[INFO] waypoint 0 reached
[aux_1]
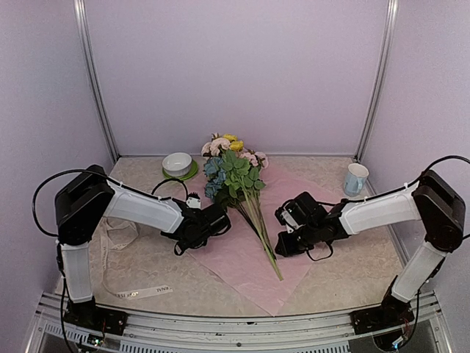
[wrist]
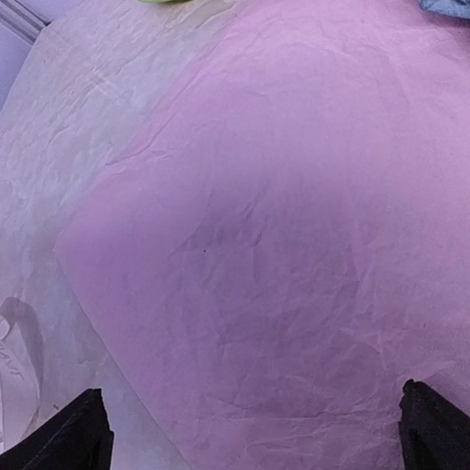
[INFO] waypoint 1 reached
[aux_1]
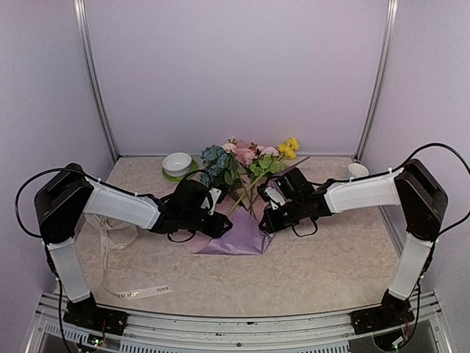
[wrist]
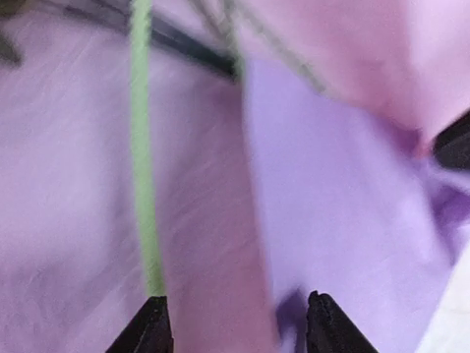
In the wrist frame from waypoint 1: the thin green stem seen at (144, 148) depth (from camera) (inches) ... 6
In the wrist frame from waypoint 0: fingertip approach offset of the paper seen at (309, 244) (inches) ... 2
